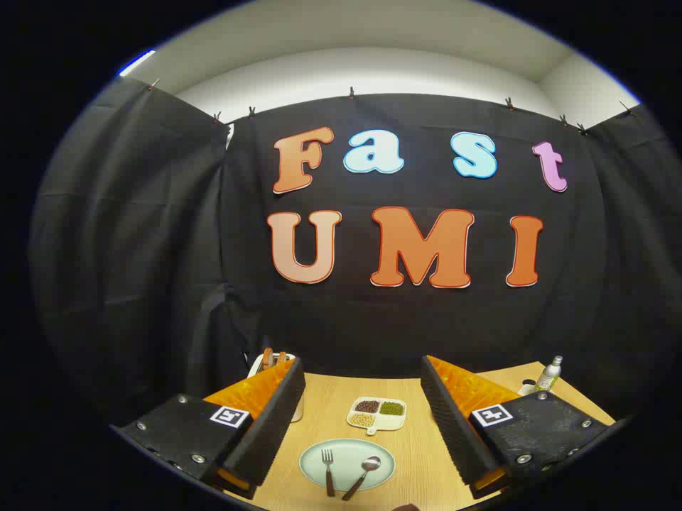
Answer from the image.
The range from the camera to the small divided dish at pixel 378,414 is 19.9 inches.
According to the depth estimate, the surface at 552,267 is 24.8 inches from the camera.
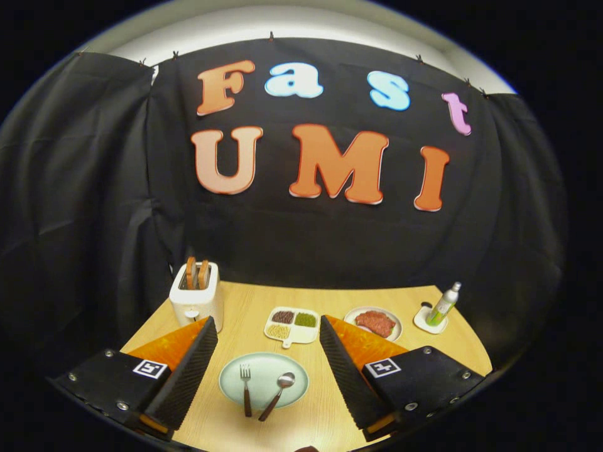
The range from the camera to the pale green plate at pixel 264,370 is 15.0 inches.
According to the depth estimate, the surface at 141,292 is 30.4 inches from the camera.
